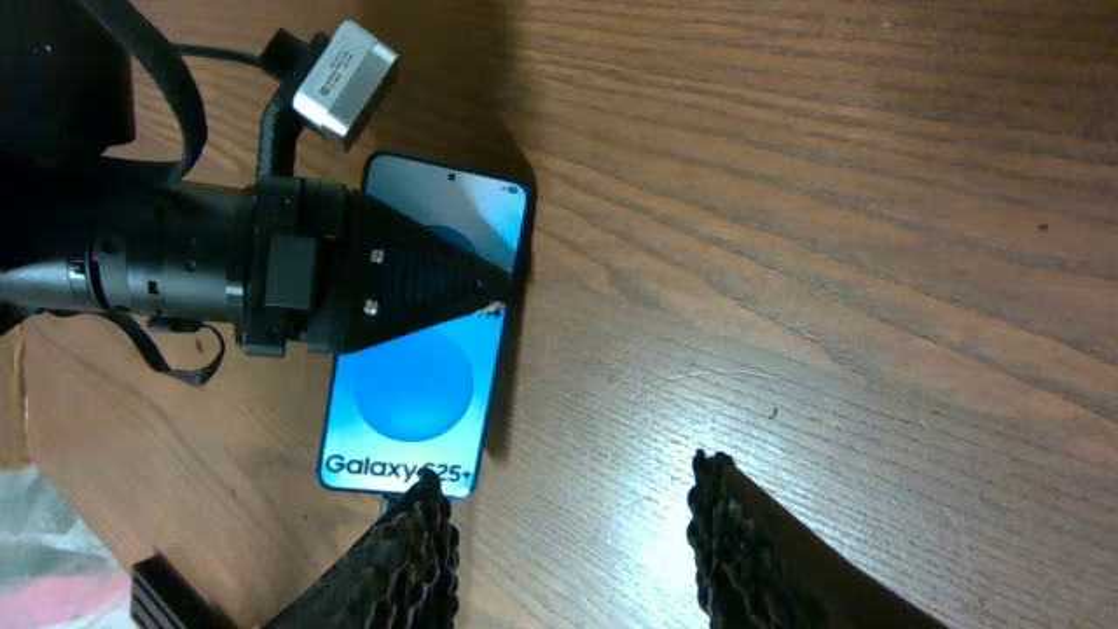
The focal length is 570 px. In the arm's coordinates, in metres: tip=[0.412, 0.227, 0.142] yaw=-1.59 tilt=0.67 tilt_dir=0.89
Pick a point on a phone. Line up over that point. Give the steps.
Phone: pixel (413, 387)
Spot straight below the gripper: (758, 390)
Offset right in the image ≈ -0.147 m
Offset up in the image ≈ -0.006 m
Image right, in the arm's axes = (cos(yaw), sin(yaw)) = (cos(-1.59), sin(-1.59)) = (-0.019, -1.000)
Image up, in the arm's axes = (-sin(yaw), cos(yaw)) = (1.000, -0.019)
Move = offset right × image right + offset up × image up = -0.147 × (-0.019, -1.000) + (-0.006) × (1.000, -0.019) = (-0.003, 0.147) m
Target = tip + move = (0.412, 0.227) + (-0.003, 0.147) = (0.409, 0.374) m
Distance to move = √((-0.003)² + 0.147²) = 0.147 m
Lined up already (within 0.02 m)? 0.147 ≥ 0.02, so no
